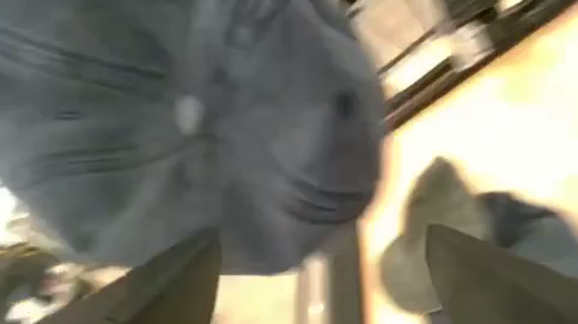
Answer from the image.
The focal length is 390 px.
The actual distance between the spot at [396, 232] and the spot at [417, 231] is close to 140 mm.
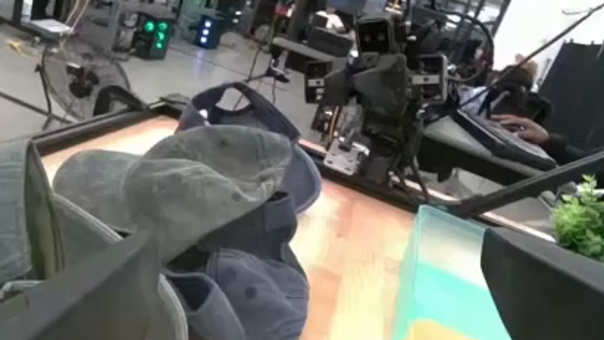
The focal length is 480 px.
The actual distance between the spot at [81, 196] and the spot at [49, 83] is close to 2712 mm.
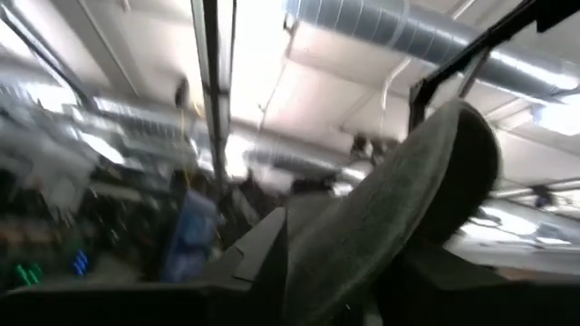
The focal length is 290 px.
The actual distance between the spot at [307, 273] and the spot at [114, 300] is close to 57 mm.
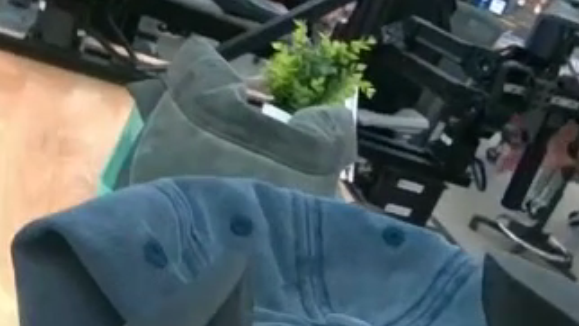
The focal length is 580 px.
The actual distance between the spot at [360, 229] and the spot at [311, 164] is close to 214 mm.
